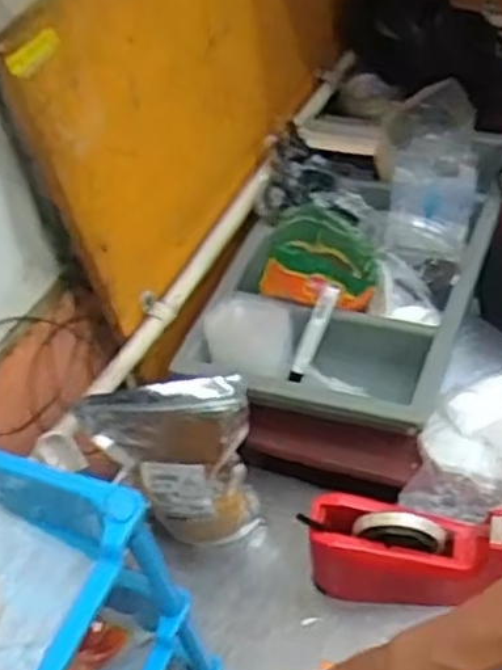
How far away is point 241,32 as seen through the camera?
102.4 centimetres

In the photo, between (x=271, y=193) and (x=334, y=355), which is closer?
(x=334, y=355)

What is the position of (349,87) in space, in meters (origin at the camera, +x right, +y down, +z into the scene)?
(0.148, -0.346, 1.230)

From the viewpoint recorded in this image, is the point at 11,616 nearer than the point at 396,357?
Yes

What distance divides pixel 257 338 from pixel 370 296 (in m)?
0.135

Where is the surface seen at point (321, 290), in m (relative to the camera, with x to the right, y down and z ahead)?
(0.081, -0.046, 0.911)

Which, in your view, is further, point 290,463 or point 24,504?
point 290,463

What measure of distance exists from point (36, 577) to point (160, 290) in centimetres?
45.4

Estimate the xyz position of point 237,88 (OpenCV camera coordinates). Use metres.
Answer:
(-0.009, -0.287, 1.051)

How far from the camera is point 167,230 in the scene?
941 mm

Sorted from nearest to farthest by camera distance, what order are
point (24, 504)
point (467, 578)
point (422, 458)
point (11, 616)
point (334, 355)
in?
point (11, 616) → point (24, 504) → point (467, 578) → point (422, 458) → point (334, 355)

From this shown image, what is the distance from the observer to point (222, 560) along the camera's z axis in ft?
2.808

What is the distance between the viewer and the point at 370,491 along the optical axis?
0.886 meters

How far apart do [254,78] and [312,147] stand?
0.351 ft

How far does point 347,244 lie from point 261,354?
0.558ft

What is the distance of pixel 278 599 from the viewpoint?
0.806 m

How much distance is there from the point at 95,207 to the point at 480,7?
0.786 meters

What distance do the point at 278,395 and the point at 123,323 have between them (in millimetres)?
190

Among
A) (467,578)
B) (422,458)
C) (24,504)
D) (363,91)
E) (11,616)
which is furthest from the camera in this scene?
(363,91)

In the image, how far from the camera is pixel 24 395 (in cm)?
81.7

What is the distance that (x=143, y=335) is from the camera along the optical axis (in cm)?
88.8

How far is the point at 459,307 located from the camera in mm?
940

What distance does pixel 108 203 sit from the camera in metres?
0.828
